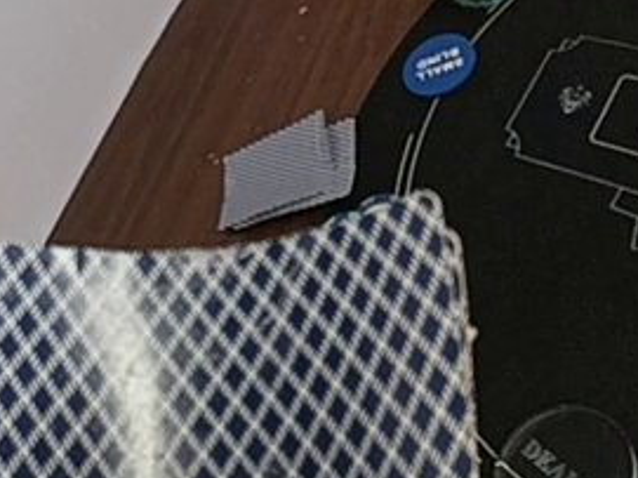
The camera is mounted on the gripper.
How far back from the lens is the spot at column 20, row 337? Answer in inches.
3.4 inches
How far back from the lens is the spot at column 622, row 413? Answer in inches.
12.5 inches
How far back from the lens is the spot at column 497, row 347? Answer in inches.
14.4 inches
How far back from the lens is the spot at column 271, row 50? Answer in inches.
22.8 inches
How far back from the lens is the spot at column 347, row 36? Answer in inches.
21.4 inches
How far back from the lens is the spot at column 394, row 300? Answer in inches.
3.4 inches
